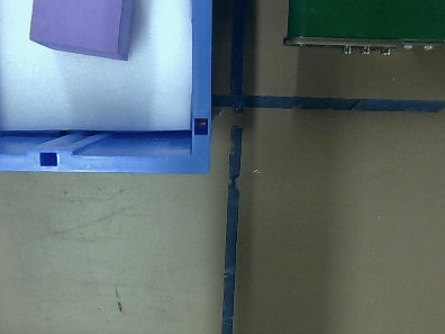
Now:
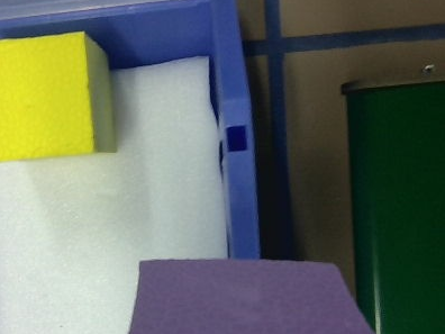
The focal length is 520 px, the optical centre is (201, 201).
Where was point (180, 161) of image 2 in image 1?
out of view
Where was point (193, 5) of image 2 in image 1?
out of view
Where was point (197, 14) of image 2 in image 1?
out of view
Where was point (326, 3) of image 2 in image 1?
out of view
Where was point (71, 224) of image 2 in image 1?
out of view
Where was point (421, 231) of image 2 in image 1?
out of view
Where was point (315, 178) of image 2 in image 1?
out of view
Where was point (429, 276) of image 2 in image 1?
out of view
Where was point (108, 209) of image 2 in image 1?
out of view
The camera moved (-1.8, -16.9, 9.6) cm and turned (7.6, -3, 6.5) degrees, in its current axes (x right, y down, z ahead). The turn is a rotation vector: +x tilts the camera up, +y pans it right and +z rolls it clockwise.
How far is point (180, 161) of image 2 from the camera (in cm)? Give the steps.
Same point in image 1: out of view, so can't triangulate
Depth by eye ≈ 32.4 cm
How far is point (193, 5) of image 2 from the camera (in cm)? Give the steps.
Same point in image 1: out of view, so can't triangulate
Depth by eye ≈ 27.6 cm
